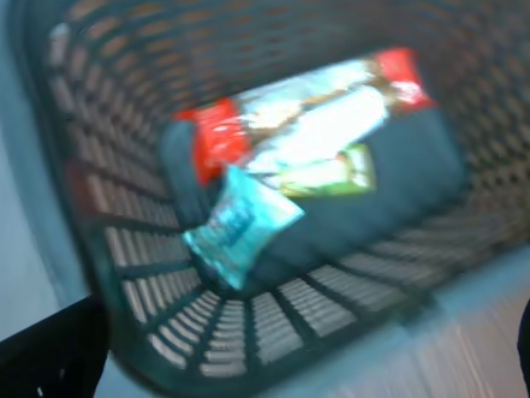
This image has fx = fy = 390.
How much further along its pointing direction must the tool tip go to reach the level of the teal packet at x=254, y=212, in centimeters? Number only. 25.7
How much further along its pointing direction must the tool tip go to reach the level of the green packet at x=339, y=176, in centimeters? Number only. 32.6
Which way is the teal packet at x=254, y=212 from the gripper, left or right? left
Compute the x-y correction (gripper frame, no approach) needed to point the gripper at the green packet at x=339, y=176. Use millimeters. right 35; down 114
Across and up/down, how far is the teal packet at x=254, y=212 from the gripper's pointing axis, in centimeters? left 5.2; down 12.1
